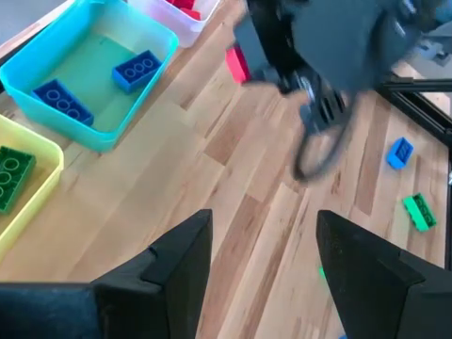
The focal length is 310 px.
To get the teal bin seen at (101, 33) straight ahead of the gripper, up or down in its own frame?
Up

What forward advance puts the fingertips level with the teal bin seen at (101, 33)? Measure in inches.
14.8 in

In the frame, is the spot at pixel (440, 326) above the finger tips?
No

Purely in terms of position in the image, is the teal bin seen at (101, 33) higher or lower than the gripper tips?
Higher

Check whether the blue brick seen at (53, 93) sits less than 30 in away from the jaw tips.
Yes

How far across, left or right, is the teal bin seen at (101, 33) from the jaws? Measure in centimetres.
Left: 21.3 cm

